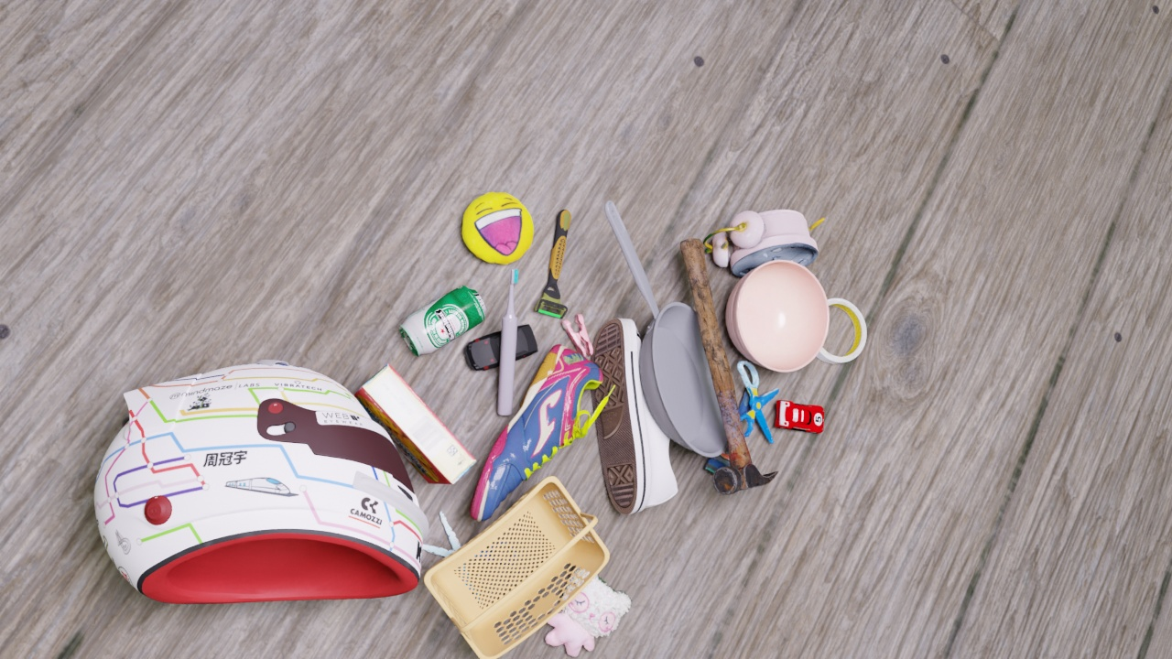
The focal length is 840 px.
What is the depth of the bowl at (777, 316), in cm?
114.4
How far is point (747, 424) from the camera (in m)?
1.134
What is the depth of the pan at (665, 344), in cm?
104.1
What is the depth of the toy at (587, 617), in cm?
103.6
